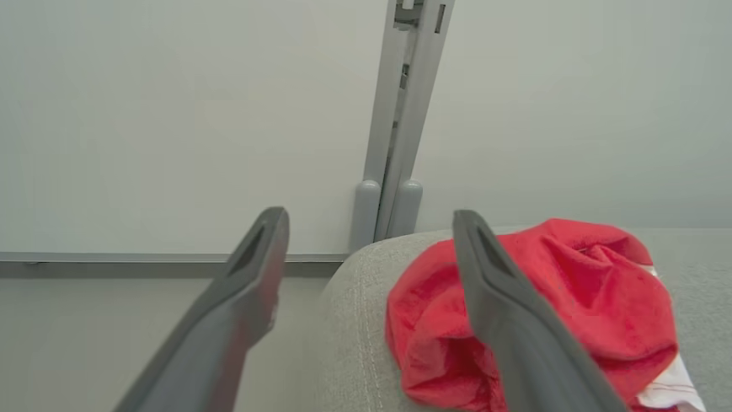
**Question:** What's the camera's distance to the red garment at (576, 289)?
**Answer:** Approximately 213 mm.

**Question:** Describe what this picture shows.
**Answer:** Two grey gripper fingers reach toward a crumpled red cloth with a bit of white, lying on a grey fabric-covered surface in front of pale panels.

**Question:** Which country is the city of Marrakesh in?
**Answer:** Morocco

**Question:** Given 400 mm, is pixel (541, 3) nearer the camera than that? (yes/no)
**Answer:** No.

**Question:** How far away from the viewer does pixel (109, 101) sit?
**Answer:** Approximately 521 mm.

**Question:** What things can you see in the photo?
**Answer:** There is a crumpled red cloth, a grey fabric-covered surface, pale panels with a metal frame, and two gripper fingers.

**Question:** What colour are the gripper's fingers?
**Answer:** The gripper's fingers are grey.

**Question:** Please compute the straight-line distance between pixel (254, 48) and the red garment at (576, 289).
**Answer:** Approximately 456 mm.

